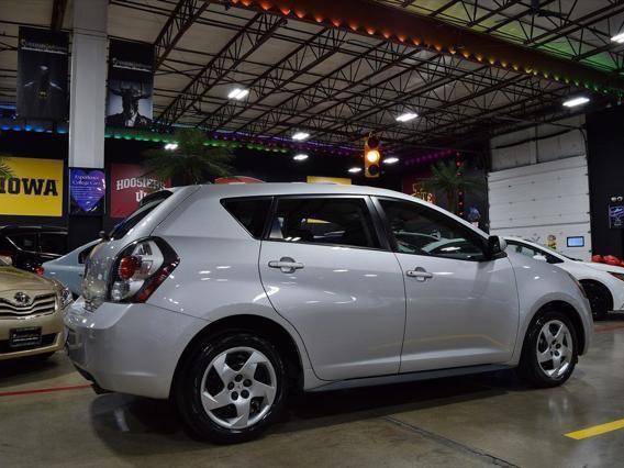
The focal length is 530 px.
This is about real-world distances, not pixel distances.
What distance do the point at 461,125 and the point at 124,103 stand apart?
19.6m

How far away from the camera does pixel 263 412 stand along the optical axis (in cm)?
302

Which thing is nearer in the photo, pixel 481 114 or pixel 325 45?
pixel 325 45

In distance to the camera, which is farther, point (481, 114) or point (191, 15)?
point (481, 114)

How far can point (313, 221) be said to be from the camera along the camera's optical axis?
3.46m

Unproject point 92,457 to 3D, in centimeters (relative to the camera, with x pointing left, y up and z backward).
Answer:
(117, -119, -277)

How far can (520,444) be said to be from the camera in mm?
3022

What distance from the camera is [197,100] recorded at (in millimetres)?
21504

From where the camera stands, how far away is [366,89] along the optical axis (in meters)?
21.2

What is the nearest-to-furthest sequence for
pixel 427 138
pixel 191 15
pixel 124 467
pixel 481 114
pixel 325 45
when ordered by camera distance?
pixel 124 467, pixel 191 15, pixel 325 45, pixel 481 114, pixel 427 138

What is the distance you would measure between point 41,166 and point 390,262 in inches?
886

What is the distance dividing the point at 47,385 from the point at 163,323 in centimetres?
239

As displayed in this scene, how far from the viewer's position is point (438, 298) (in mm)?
3591

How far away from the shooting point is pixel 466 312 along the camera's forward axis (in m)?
3.69

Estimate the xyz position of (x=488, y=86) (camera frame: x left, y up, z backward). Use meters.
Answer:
(-6.78, 5.69, -20.49)

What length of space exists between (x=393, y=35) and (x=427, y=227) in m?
9.23

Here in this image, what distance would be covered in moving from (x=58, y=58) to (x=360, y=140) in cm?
2038

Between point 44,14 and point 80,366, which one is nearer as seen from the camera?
point 80,366

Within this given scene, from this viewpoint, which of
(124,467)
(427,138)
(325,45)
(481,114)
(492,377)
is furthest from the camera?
(427,138)

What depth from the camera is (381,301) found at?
337 cm

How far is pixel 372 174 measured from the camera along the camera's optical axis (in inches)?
284

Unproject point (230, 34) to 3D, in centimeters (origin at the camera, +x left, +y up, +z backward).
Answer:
(250, 610, -1606)

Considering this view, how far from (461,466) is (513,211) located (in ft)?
81.6
